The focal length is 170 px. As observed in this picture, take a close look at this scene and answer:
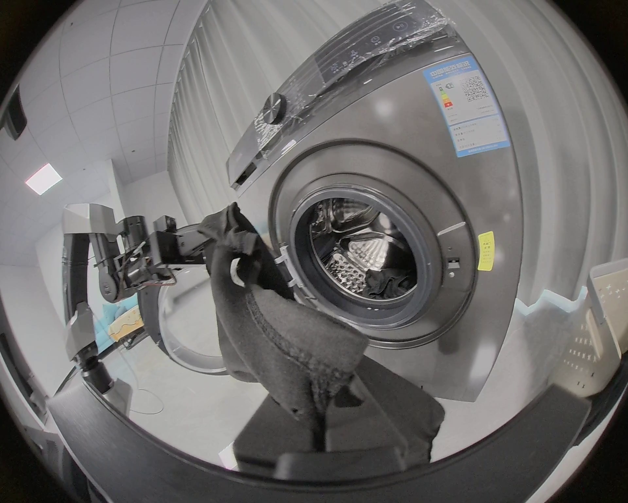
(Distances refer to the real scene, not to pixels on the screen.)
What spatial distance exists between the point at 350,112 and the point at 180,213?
163.47 inches

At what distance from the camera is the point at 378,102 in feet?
0.530

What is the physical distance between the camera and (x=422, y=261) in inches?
8.98

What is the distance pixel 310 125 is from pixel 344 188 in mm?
116

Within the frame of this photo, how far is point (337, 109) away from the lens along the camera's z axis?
0.195 meters

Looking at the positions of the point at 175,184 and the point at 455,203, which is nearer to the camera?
the point at 455,203

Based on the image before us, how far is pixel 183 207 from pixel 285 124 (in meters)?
3.915

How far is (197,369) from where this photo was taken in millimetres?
316

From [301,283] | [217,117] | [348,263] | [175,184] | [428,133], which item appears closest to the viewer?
[428,133]

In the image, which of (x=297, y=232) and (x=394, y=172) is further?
(x=297, y=232)

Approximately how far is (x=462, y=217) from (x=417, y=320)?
0.688ft

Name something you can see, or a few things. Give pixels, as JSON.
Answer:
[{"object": "garment", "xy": [281, 341]}]

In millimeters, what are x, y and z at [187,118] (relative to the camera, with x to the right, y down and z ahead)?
(-1487, -1543, 1364)

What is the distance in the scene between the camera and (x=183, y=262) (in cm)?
22.2

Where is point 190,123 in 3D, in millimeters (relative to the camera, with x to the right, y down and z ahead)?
(-1379, -1418, 1337)

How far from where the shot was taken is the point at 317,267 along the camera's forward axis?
19.37 inches

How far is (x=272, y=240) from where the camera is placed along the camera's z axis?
1.513 feet

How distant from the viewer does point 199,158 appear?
1.480 meters
